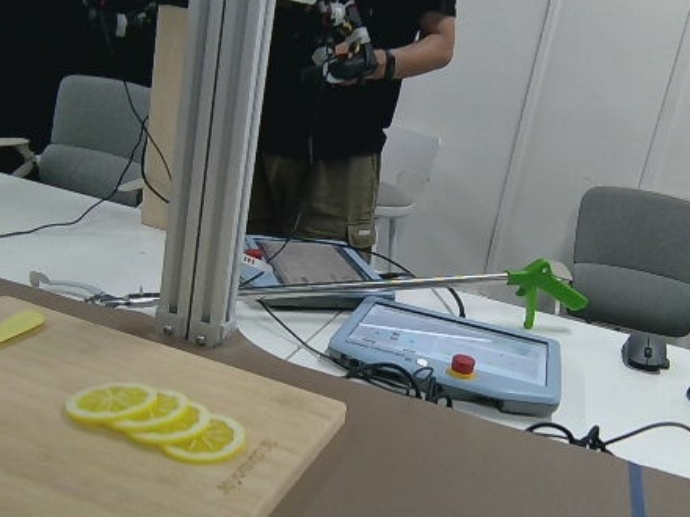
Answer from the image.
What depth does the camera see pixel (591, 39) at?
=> I'd estimate 2270 millimetres.
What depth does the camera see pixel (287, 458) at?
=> I'd estimate 482 millimetres.
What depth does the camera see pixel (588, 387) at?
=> I'd estimate 979 millimetres.
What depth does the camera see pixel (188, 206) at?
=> I'd estimate 629 millimetres.
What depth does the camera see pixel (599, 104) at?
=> I'd estimate 2304 millimetres.
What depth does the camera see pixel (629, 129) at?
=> I'd estimate 2295 millimetres.
